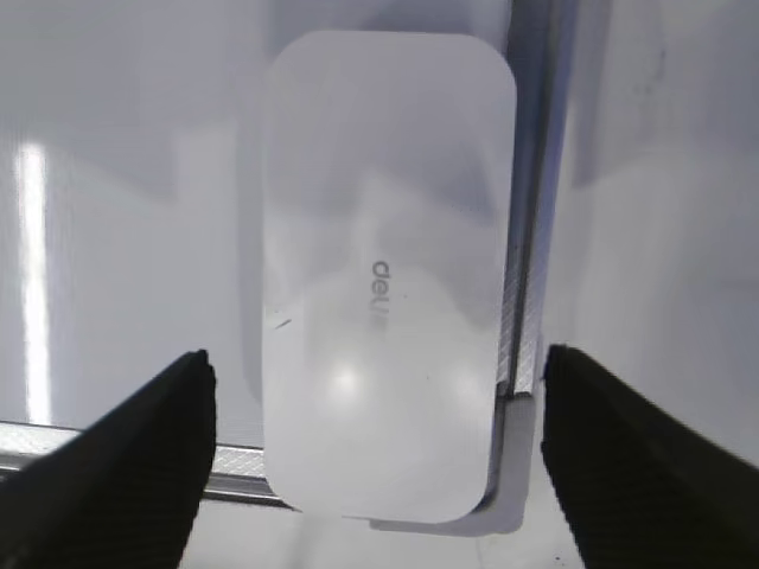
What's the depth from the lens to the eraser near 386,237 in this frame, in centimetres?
Looking through the camera, the eraser near 386,237 is about 14.2 centimetres away.
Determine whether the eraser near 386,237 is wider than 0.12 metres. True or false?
False.
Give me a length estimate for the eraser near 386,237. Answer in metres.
The longest side of the eraser near 386,237 is approximately 0.127 metres.
